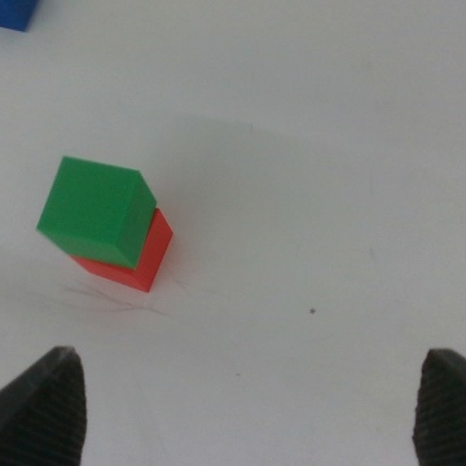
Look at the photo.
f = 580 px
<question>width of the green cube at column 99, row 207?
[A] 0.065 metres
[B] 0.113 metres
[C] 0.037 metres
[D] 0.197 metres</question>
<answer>[A] 0.065 metres</answer>
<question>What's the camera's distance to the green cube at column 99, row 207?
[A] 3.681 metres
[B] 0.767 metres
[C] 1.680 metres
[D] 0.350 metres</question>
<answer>[D] 0.350 metres</answer>
